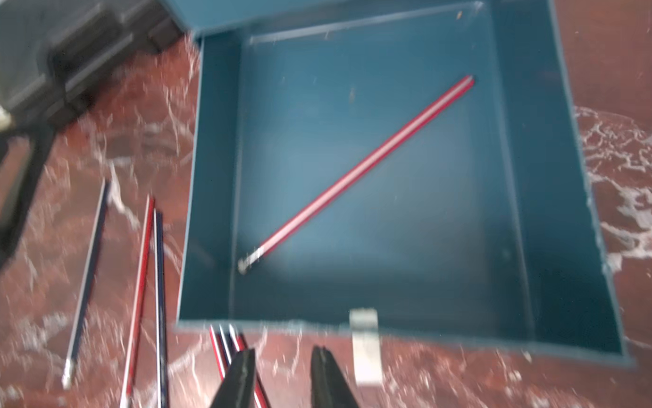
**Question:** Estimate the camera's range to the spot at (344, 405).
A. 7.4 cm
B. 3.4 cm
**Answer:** A.

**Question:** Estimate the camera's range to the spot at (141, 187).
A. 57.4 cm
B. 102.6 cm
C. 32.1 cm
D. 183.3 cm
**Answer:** C.

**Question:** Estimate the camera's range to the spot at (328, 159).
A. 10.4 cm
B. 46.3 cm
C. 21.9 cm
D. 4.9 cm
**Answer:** C.

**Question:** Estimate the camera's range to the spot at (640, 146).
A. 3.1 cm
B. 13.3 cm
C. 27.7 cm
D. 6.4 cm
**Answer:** C.

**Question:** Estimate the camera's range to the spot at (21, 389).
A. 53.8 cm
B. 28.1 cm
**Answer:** B.

